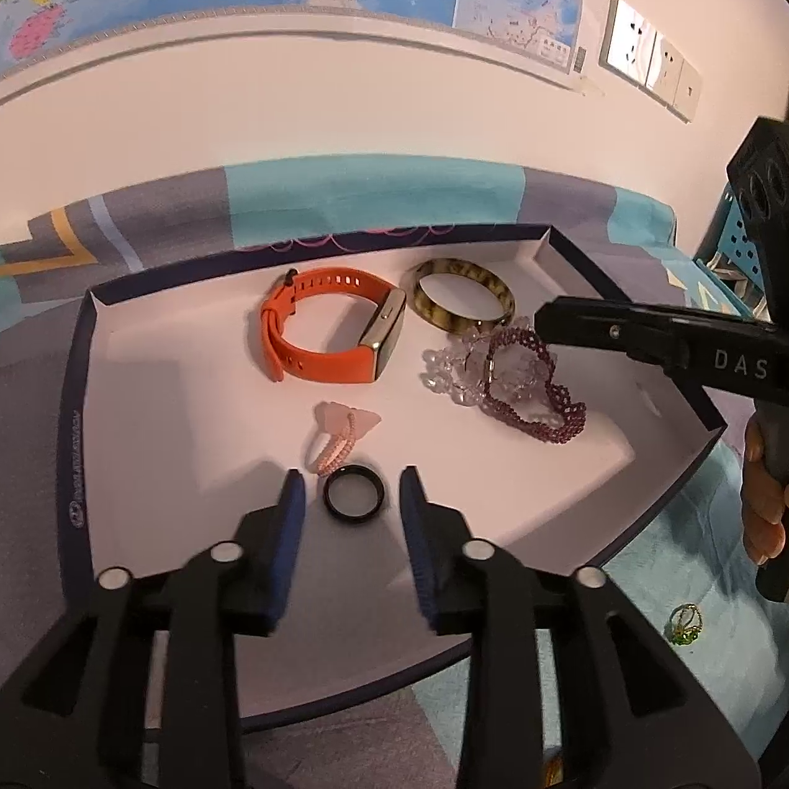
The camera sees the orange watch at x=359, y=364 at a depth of 15.5 centimeters.
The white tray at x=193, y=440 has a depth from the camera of 14.1 centimeters.
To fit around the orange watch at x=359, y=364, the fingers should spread 6.0 centimeters.
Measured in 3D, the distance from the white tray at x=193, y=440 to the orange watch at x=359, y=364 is 7.3 centimeters.
